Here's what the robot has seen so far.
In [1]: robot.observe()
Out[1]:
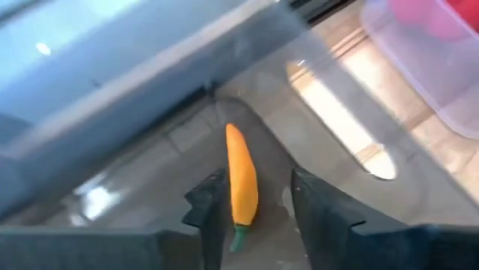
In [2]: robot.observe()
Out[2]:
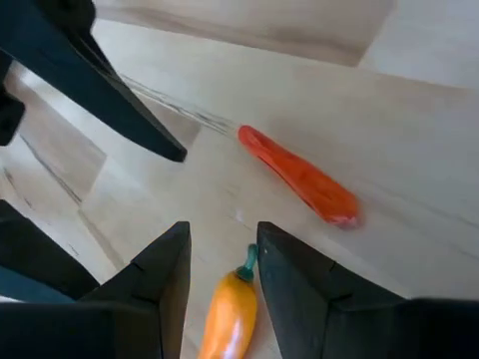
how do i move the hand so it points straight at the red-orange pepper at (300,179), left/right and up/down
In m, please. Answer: right: 0.024 and up: 0.020
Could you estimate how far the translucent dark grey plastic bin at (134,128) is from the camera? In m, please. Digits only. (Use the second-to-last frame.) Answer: 0.141
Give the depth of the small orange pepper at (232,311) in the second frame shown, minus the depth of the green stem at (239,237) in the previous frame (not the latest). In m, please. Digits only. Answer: -0.027
